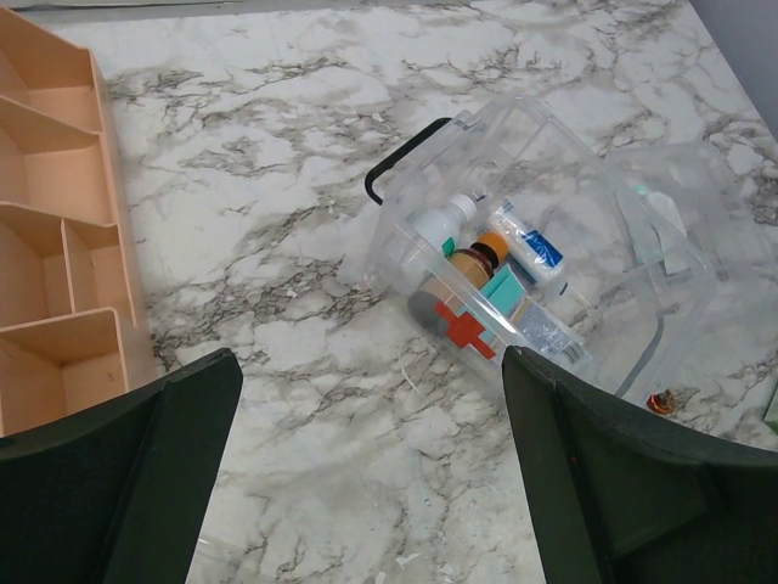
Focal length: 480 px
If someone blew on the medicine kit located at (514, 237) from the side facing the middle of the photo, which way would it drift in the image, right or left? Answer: right
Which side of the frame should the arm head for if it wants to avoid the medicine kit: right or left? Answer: left
